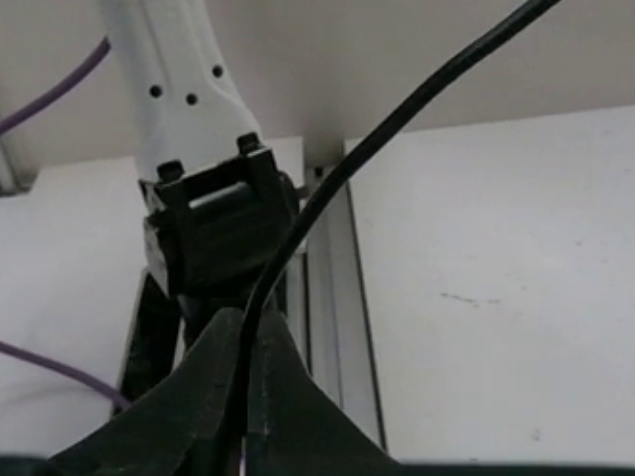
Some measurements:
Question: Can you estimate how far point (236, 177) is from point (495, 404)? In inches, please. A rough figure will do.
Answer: Approx. 8 in

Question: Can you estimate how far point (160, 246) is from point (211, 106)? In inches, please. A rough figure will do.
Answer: Approx. 3 in

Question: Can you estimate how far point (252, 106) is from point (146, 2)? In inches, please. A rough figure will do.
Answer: Approx. 14 in

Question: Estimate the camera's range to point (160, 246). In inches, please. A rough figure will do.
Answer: Approx. 16 in

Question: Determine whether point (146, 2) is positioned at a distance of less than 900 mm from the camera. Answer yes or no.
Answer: Yes

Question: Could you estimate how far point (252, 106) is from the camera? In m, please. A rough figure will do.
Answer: Approx. 0.72 m

